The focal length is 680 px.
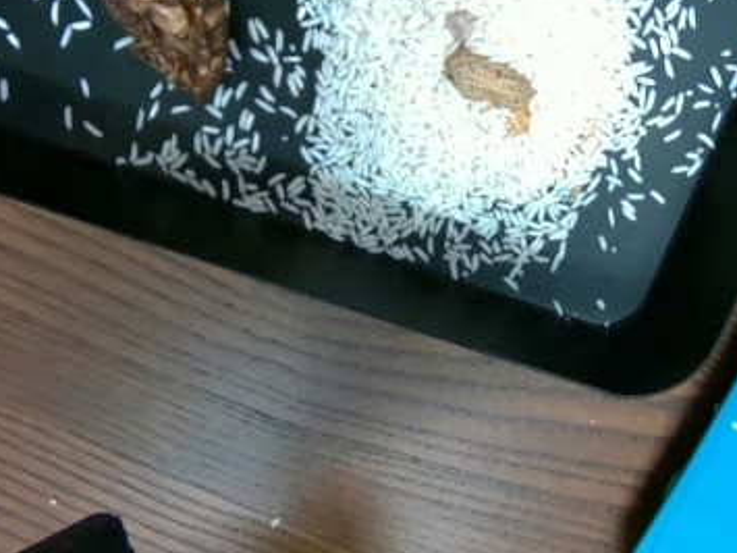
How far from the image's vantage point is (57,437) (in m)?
0.266

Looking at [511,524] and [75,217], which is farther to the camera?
[511,524]

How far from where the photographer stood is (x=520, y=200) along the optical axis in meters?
0.222

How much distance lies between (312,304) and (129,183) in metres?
0.070

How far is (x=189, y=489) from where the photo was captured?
0.877ft

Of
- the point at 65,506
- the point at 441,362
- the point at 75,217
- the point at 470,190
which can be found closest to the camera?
the point at 75,217

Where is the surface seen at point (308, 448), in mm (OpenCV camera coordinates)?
(-22, 65, 258)

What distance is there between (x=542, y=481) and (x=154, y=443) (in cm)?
14.9

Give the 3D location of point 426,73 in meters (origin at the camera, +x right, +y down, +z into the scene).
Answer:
(0.019, -0.063, 0.213)

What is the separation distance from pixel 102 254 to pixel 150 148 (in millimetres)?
42

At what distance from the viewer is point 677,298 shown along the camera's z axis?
21.4cm

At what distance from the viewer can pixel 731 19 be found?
0.663 feet

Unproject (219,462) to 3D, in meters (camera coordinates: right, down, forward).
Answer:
(-0.056, 0.071, 0.263)

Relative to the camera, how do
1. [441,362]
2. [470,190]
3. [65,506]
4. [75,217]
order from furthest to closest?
[65,506], [441,362], [470,190], [75,217]

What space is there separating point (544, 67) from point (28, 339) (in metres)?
0.202

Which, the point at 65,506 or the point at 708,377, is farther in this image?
the point at 65,506

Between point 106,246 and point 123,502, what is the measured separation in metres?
0.102

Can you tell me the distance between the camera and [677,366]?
197mm

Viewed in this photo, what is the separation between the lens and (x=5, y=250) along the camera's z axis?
24.8cm

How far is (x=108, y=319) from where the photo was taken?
0.251m

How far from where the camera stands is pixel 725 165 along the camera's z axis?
20.7 centimetres

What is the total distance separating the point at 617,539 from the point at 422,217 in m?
0.153

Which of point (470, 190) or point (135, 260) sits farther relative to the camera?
point (135, 260)
